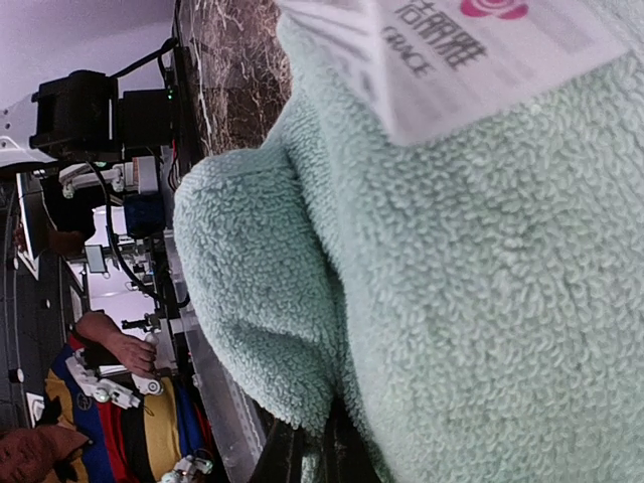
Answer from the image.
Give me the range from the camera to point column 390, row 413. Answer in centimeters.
About 5.6 centimeters
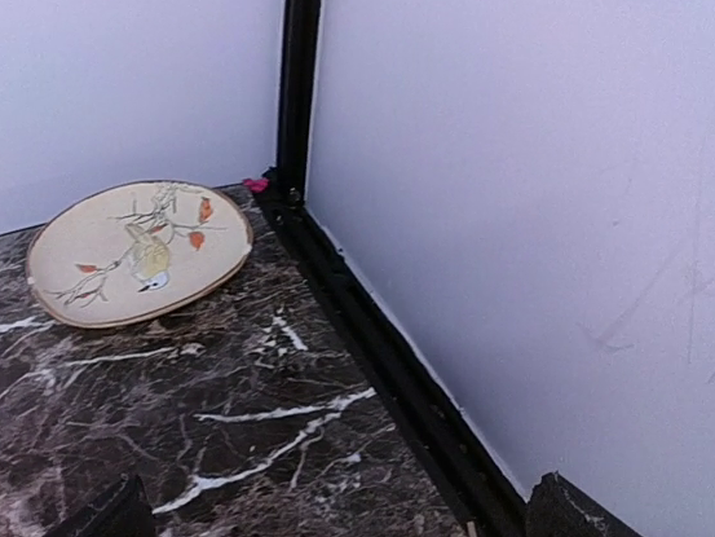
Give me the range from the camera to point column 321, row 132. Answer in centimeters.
About 46.3 centimeters
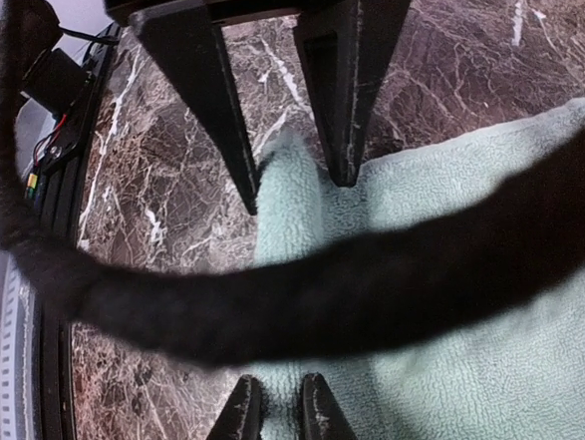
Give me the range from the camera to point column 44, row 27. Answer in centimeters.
About 23.3 centimeters
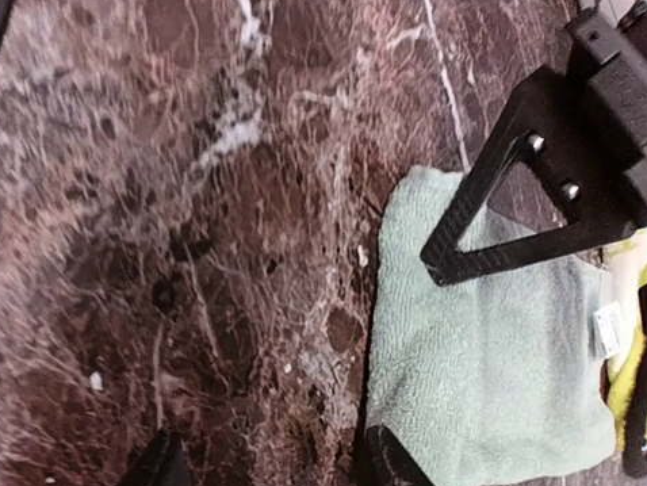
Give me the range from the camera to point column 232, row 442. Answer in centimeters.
About 13.9 centimeters
